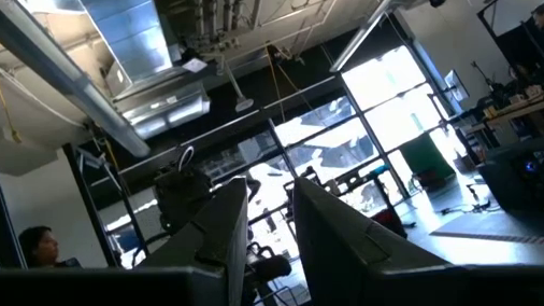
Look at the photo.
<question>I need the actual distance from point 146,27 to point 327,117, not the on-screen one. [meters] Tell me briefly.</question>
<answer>They're about 2.74 m apart.</answer>
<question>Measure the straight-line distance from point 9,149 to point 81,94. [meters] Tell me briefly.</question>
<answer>About 1.52 m, straight-line.</answer>
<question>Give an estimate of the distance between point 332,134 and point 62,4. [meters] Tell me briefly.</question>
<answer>Roughly 3.32 m.</answer>
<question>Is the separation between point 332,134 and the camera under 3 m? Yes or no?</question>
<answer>No</answer>
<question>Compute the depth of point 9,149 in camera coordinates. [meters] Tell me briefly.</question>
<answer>It's 3.20 m away.</answer>
